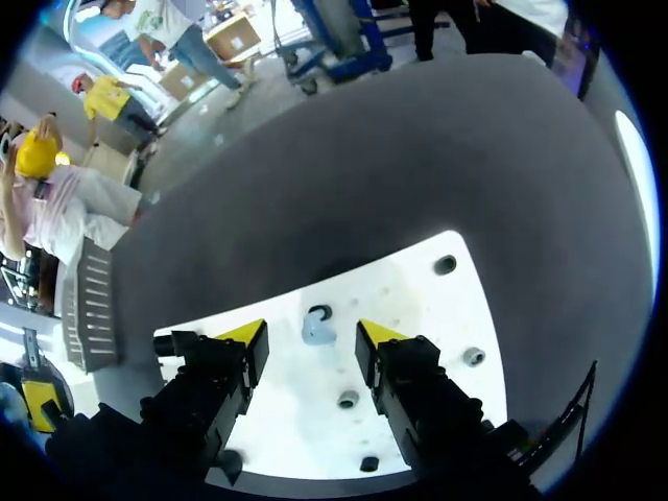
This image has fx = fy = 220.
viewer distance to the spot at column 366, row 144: 6 inches
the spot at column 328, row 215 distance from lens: 6 inches
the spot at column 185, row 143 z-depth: 62 inches
